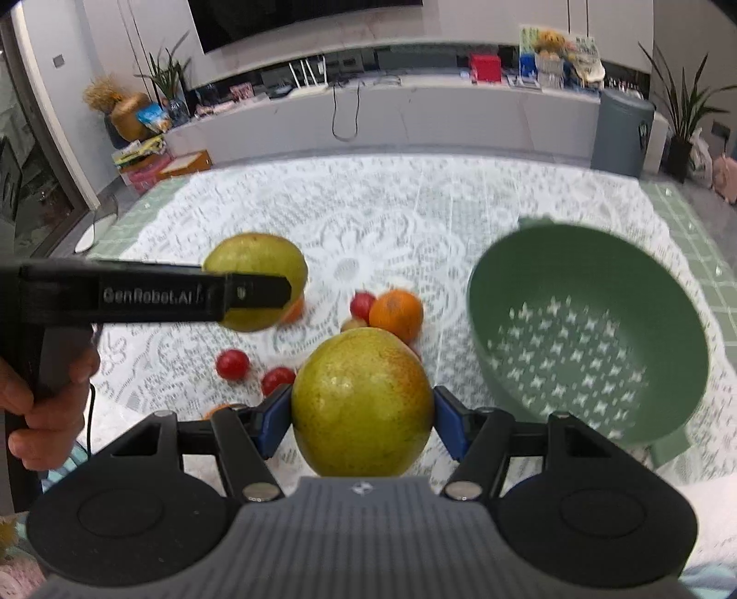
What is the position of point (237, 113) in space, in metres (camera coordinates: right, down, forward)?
(-0.665, -1.049, 1.538)

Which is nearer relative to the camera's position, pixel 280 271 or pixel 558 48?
pixel 280 271

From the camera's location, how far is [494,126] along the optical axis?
51.87 inches

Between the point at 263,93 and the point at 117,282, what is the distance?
2.070 meters

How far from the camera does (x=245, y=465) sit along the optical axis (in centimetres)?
6.4

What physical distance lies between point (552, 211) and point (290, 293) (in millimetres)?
379

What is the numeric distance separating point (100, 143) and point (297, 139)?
177.2 cm

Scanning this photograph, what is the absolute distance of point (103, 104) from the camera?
5.191 ft

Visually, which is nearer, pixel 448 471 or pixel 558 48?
pixel 448 471

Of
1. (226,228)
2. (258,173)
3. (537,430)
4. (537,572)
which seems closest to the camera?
(537,572)

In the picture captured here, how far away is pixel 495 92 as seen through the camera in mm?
1196

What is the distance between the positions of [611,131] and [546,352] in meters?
1.347

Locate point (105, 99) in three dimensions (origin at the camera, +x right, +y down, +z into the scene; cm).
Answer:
(-180.3, -147.7, 155.6)

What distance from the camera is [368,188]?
0.494m

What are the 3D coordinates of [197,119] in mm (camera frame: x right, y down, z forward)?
(-976, -1128, 1648)

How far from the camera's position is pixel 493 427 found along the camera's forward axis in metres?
0.086

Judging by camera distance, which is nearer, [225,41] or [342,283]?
[342,283]

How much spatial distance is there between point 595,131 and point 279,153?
1600 millimetres

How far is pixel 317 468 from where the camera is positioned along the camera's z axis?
0.118m

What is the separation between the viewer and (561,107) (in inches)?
44.59

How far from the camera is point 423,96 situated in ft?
4.279

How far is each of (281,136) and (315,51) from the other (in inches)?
20.22

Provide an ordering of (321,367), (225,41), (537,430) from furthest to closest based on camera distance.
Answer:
(225,41), (321,367), (537,430)
